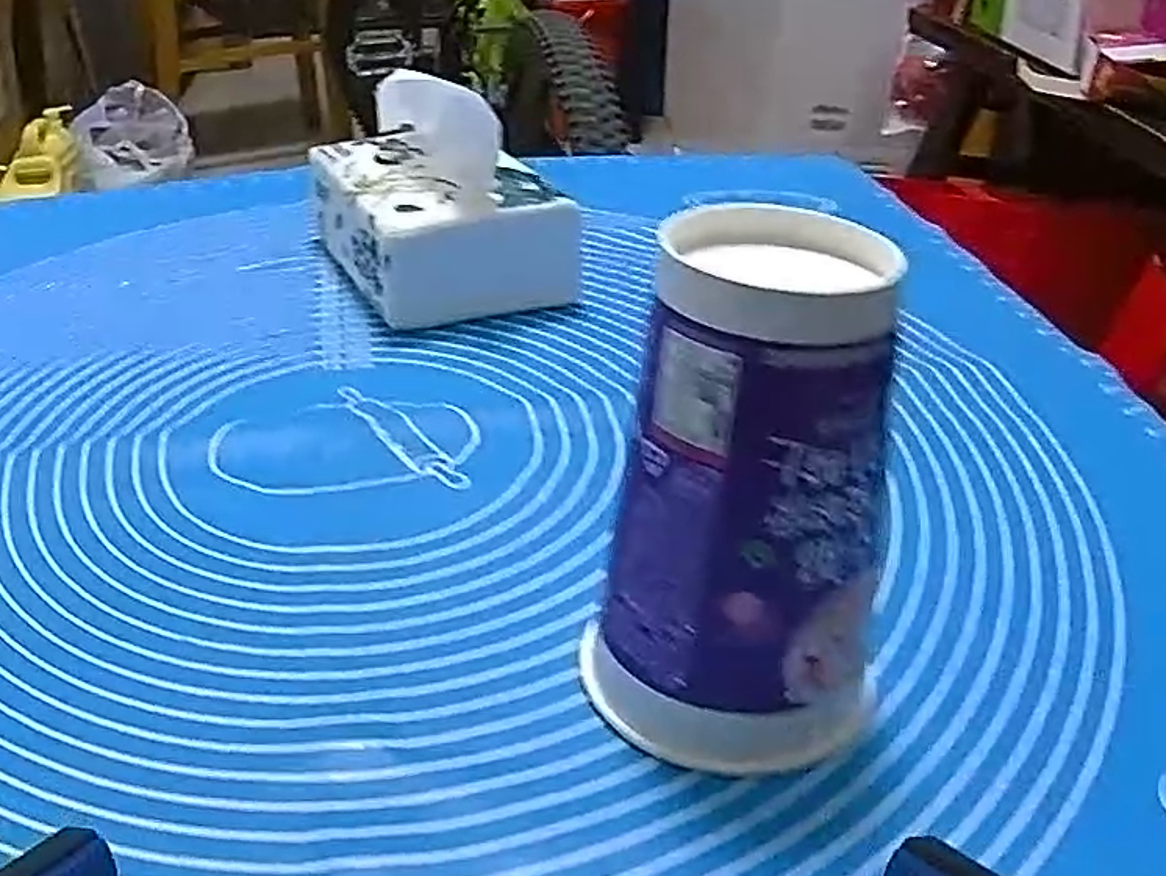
Operator: I need the white tissue box located at (x=422, y=258) at the tall purple paper cup located at (x=726, y=653). Do I move it left or right in the picture?
Robot: Right
Operator: The white tissue box located at (x=422, y=258) stays where it is. Does the tall purple paper cup located at (x=726, y=653) need to move up or down in the image to get there?
Robot: Up
Operator: Look at the tall purple paper cup located at (x=726, y=653). Is the white tissue box located at (x=422, y=258) farther from the camera than that, or closer?
Robot: Farther
Operator: Is the tall purple paper cup located at (x=726, y=653) too wide to fit between the fingers when they open to 10 cm? Return a boolean.
Robot: False
